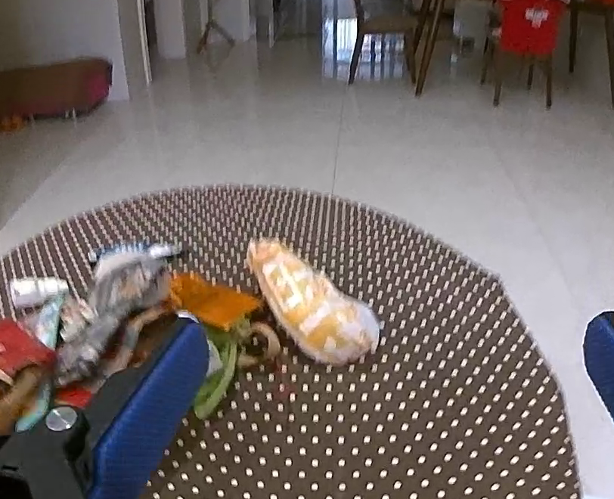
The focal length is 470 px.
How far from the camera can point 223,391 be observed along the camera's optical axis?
320 millimetres

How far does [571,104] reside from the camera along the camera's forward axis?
2878 millimetres

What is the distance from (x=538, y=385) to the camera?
306mm

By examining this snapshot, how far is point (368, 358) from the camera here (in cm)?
34.8

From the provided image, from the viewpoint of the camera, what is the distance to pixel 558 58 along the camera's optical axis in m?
3.469

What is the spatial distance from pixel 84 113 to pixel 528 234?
300.5 centimetres

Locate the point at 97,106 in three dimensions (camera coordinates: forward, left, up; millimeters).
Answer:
(3138, 1609, 995)

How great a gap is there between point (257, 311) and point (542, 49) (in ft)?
9.665

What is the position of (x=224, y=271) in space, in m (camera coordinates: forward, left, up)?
(0.446, 0.080, -0.021)

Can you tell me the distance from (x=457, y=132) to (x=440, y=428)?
2.462 m

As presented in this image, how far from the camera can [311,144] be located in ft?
7.977

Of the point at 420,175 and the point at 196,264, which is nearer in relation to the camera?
the point at 196,264

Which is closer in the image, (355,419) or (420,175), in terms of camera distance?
(355,419)

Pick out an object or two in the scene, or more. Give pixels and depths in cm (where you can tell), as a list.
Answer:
- yellow-and-white snack bag [313,303]: 34.9 cm
- orange wrapper [215,299]: 37.8 cm
- red packet [4,348]
- small white bottle [35,289]: 41.5 cm

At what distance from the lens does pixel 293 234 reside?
48.5 centimetres

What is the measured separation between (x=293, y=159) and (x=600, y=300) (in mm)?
1549

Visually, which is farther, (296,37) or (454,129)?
(296,37)

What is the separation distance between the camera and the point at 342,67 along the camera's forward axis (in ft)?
11.618
